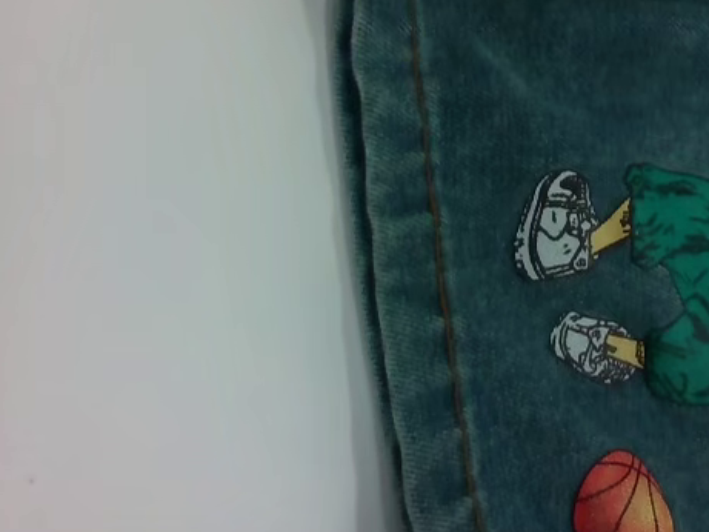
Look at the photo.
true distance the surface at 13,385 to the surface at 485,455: 3.7 inches.
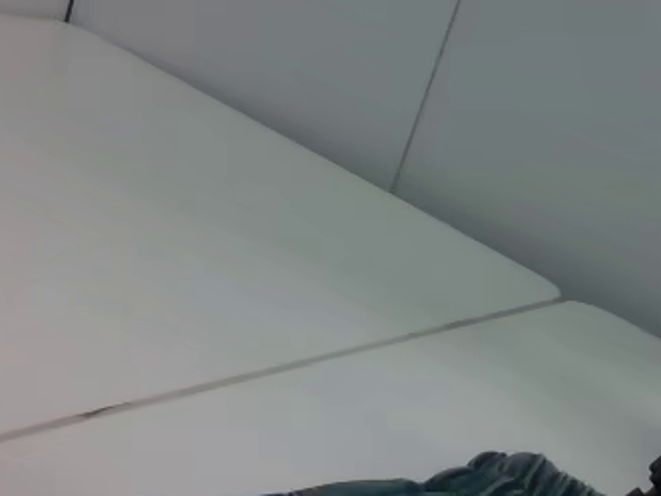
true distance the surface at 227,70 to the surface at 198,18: 2.2 inches.
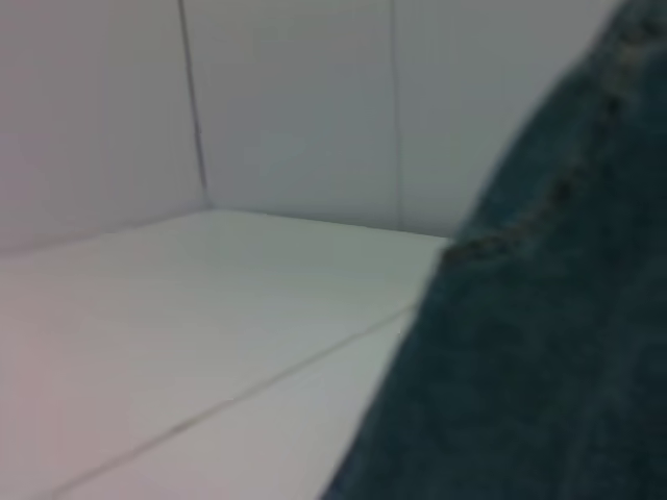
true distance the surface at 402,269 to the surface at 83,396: 13.7 inches.
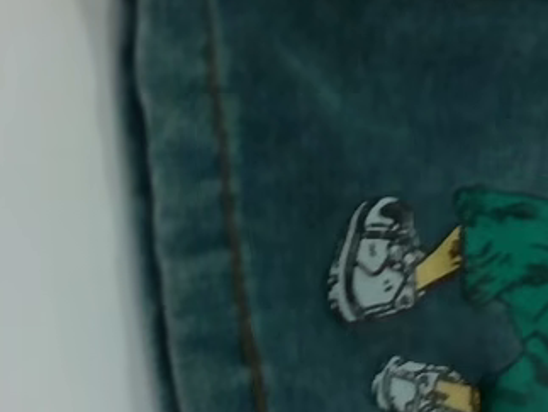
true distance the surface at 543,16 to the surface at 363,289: 3.0 inches.
